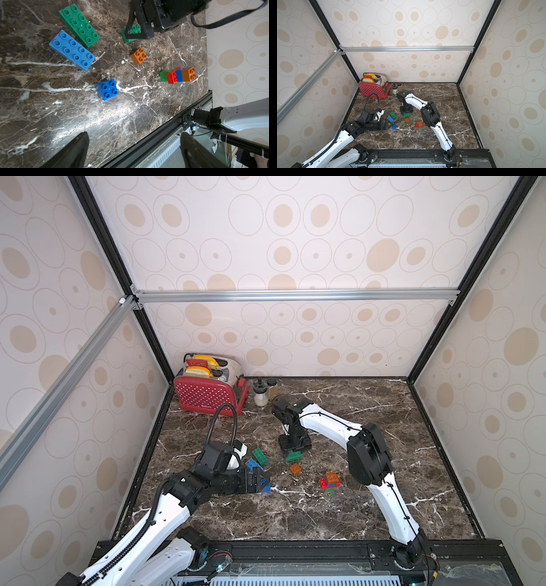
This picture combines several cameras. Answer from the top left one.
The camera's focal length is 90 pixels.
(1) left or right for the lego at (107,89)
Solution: left
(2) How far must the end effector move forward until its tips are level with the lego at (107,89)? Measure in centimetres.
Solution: 9.5
